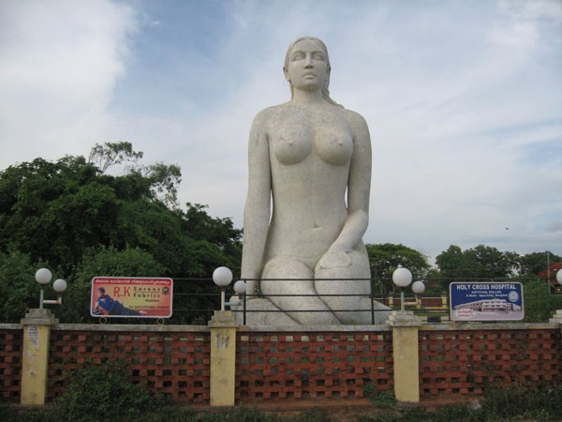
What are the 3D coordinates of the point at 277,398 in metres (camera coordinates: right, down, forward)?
(-0.04, 2.48, 7.35)

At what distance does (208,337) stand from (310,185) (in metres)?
3.69

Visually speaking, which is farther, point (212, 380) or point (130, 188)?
point (130, 188)

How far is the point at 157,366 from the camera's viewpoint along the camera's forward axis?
7.34 metres

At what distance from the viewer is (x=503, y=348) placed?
308 inches

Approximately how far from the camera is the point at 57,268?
16.8 meters

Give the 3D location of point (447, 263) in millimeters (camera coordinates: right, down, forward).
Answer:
(16201, 5157, 53906)

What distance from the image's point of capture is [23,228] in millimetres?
17078

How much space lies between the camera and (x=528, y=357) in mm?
7844

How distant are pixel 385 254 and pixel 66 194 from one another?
122 ft

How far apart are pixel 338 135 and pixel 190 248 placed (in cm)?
1368

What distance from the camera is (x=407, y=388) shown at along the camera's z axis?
7434 millimetres

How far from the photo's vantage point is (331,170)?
1006 centimetres

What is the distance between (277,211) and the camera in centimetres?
1021

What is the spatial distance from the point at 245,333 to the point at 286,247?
263cm

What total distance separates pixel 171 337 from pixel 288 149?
13.1 ft

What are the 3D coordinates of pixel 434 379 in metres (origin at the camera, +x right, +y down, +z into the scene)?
(2.10, 2.31, 7.60)

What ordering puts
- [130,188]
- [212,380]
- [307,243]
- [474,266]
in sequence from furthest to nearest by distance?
1. [474,266]
2. [130,188]
3. [307,243]
4. [212,380]

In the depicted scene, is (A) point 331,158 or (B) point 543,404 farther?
(A) point 331,158

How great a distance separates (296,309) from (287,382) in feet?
5.12

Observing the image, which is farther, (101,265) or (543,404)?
(101,265)

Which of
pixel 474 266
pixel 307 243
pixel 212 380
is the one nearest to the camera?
pixel 212 380

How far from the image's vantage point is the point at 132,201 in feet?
79.0
